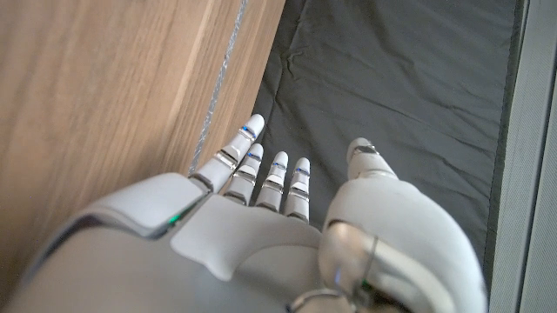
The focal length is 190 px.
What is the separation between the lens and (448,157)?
20.13 inches

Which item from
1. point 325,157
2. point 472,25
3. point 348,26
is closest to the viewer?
point 325,157

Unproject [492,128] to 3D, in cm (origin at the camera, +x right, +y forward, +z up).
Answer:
(61.2, 56.3, 9.5)

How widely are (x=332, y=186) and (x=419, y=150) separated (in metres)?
0.26

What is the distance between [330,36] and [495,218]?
2.031 feet

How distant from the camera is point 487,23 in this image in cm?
60.6

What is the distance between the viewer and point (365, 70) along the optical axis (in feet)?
1.66

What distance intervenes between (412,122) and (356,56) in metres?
0.22

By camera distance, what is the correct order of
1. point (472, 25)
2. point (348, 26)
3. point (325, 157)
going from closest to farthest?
point (325, 157) → point (348, 26) → point (472, 25)

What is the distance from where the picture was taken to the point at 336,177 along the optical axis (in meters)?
0.44

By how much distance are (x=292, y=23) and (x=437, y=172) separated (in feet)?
1.66

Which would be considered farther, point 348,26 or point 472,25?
point 472,25

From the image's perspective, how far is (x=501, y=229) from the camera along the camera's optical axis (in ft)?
1.81

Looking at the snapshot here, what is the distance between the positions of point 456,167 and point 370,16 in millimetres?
443

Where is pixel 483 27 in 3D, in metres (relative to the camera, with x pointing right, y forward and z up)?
(0.622, 0.597, 0.388)

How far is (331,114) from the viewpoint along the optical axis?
0.46 metres

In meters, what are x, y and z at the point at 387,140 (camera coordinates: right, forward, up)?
(0.263, 0.481, 0.053)

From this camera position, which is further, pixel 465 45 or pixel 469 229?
pixel 465 45

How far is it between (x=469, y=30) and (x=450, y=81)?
0.564ft

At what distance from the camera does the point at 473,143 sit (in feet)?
1.77

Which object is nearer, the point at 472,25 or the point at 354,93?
the point at 354,93

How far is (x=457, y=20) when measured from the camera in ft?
1.93

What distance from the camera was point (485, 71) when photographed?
593mm
